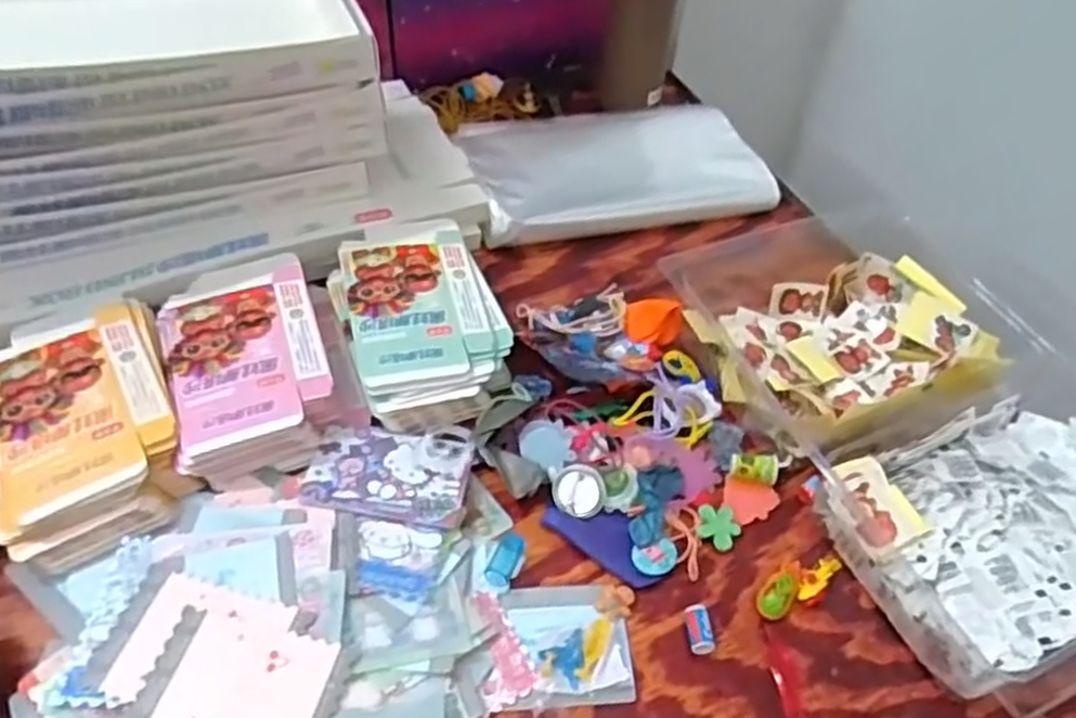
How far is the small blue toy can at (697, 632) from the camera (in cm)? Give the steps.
Endpoints: (694, 604), (706, 655)
Actual size: about 2.7 cm
Size in pixels = sqrt((706 - 694)^2 + (655 - 604)^2) = 52 px
Focal length: about 830 px
Depth = focal length * actual size / size in pixels = 830 * 2.7 / 52 = 43.1 cm
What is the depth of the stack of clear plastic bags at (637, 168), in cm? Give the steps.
Endpoints: (482, 189), (765, 161)
Actual size: about 23.8 cm
Size in pixels = sqrt((765 - 482)^2 + (189 - 161)^2) = 284 px
Depth = focal length * actual size / size in pixels = 830 * 23.8 / 284 = 69.6 cm
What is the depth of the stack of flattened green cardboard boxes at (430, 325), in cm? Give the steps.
Endpoints: (388, 224), (457, 423)
Actual size: about 13.8 cm
Size in pixels = sqrt((457 - 388)^2 + (423 - 224)^2) = 211 px
Depth = focal length * actual size / size in pixels = 830 * 13.8 / 211 = 54.3 cm
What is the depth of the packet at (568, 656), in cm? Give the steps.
Endpoints: (481, 689), (635, 688)
Actual size: about 7.9 cm
Size in pixels = sqrt((635 - 481)^2 + (689 - 688)^2) = 154 px
Depth = focal length * actual size / size in pixels = 830 * 7.9 / 154 = 42.6 cm
